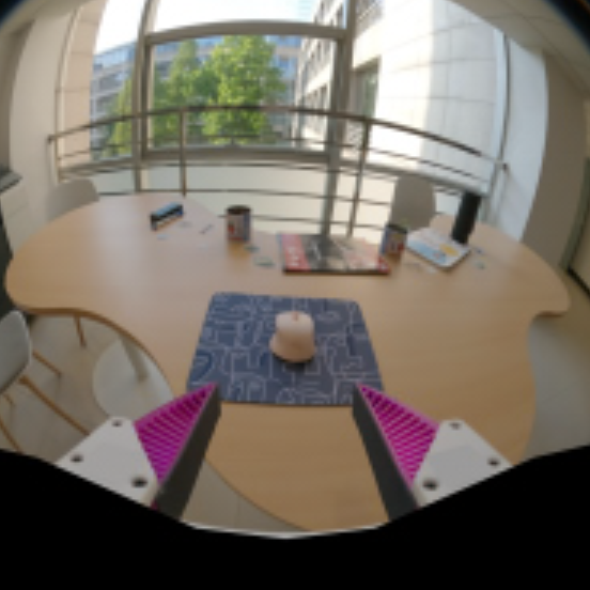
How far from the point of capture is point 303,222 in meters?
2.177

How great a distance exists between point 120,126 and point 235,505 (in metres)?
2.538

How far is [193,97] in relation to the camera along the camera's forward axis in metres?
1.566

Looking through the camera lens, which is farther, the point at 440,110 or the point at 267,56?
the point at 440,110

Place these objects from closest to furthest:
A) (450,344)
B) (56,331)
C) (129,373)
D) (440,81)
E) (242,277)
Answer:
(450,344)
(242,277)
(129,373)
(56,331)
(440,81)

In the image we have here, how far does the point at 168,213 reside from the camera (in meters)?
0.842

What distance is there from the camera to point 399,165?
195.3 cm

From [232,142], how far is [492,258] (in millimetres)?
1806

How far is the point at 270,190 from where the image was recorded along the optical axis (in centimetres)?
200.5

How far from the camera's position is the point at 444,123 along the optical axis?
2.326 m

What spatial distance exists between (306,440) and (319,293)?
1.093 ft

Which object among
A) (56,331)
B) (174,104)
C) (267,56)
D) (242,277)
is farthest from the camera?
(174,104)

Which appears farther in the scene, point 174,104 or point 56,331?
point 174,104

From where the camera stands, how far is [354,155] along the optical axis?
1874 millimetres

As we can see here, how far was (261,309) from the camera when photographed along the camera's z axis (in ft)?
1.775

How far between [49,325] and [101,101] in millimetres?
1819

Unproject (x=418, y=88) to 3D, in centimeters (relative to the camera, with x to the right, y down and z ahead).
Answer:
(124.7, -201.6, 198.2)

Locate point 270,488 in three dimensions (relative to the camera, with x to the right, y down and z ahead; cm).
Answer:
(-2.7, 23.5, 27.8)

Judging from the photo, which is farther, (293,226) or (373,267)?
(293,226)

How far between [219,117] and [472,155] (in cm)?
217.4

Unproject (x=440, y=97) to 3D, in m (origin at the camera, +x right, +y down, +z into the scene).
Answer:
(1.637, -2.138, 2.169)

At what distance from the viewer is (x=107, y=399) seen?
3.404ft

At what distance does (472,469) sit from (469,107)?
3.253m
